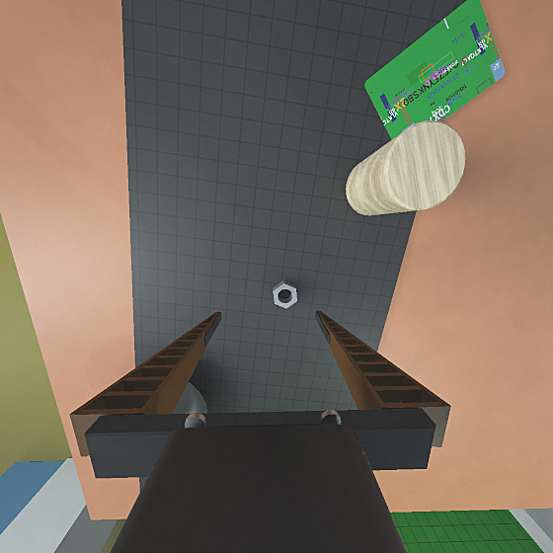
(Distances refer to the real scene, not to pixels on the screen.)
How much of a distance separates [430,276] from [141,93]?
0.27m

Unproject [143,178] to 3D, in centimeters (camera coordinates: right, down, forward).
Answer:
(-10.1, -7.5, 15.5)

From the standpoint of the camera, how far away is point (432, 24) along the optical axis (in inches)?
5.39

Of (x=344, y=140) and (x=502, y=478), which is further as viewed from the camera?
(x=502, y=478)

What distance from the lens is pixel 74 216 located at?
0.16 m

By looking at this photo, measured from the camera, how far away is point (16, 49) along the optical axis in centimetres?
13.6

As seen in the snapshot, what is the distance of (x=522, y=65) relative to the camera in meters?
0.14

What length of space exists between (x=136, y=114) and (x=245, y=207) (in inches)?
3.86

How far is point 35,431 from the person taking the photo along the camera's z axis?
1266mm

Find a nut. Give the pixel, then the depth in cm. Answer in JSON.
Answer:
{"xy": [289, 298], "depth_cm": 17.6}

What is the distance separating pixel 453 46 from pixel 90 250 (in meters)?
0.31

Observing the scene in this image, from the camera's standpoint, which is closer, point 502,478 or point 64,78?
point 64,78

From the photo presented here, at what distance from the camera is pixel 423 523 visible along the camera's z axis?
0.40 meters

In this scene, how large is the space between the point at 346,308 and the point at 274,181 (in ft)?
0.41

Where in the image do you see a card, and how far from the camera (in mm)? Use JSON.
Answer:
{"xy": [437, 71], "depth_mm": 143}

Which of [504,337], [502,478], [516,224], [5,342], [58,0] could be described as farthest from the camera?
[5,342]

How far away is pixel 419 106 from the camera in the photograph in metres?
0.15

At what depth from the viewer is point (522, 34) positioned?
0.463 ft

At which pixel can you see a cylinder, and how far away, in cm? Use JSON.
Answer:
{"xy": [409, 171], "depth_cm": 10.4}

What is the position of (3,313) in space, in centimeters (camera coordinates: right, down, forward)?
(-144.9, 19.6, 108.0)
